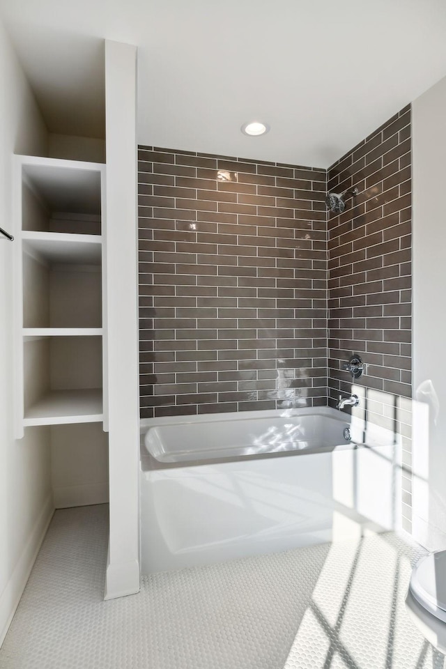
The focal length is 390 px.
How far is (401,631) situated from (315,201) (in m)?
2.82

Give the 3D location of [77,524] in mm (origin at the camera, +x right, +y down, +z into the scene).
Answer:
(-945, 1229, 2506)

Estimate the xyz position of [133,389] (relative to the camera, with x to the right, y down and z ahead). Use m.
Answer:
(-0.42, 0.26, 1.82)

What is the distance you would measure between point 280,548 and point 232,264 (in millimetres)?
1938

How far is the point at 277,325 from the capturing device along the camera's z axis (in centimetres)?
311

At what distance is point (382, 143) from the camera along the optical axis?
2.53m

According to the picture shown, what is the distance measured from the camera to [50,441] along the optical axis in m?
2.71

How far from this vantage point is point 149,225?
2.79 metres

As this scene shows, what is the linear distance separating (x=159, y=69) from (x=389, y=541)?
9.58ft

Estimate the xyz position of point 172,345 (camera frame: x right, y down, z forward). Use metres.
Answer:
(-0.37, 0.08, 2.86)

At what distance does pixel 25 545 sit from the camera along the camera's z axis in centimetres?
198

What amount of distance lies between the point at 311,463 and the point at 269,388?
3.05ft

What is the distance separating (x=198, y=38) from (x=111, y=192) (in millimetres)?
815

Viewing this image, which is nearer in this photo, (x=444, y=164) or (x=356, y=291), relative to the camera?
(x=444, y=164)

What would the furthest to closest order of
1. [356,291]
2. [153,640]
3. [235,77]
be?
[356,291] → [235,77] → [153,640]

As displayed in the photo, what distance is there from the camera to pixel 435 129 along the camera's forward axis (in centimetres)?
213

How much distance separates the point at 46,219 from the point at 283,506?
2316mm

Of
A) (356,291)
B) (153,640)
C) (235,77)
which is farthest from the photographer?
(356,291)

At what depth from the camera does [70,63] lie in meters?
1.95

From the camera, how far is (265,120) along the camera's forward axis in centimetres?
248

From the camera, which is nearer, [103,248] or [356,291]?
[103,248]

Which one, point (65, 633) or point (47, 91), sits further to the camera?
point (47, 91)

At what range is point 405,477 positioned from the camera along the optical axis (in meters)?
2.34
